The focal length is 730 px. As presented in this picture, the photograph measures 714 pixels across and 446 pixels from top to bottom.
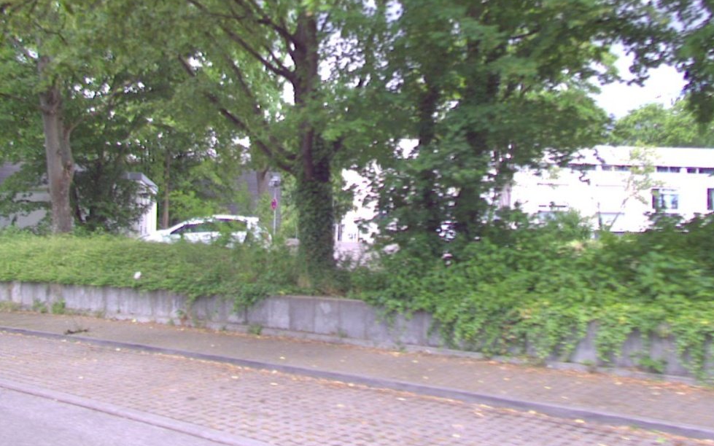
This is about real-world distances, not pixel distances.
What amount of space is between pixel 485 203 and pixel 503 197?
16.3 inches

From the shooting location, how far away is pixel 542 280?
7.78 metres

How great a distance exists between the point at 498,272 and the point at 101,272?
704cm

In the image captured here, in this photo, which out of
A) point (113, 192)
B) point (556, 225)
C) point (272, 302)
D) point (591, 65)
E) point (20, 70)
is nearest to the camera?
point (556, 225)

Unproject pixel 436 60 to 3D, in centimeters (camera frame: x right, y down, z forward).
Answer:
(95, -189, 875)

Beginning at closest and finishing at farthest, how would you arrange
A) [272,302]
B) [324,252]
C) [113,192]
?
[272,302]
[324,252]
[113,192]

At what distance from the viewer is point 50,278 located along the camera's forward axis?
12619 mm

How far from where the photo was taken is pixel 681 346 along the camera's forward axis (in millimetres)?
6524

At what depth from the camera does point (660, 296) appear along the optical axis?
23.4 ft

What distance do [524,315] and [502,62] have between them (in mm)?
3092

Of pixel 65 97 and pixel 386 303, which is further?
pixel 65 97

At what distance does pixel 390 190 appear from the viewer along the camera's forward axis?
28.1 ft

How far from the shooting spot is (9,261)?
13969 millimetres

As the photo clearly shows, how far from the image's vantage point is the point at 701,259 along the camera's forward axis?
792 cm

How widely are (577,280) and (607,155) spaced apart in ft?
4.94

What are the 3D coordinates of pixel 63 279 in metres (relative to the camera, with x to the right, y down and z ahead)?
(-5.10, 0.95, 12.43)

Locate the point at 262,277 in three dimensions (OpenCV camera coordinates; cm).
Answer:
(-133, 74, 1018)

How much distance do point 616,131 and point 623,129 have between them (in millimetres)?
144

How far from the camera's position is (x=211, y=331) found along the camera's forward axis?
33.2 ft

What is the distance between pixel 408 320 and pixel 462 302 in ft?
2.20

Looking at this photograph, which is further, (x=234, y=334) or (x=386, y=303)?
(x=234, y=334)

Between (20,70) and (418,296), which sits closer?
(418,296)

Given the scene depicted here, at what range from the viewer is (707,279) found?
7029mm
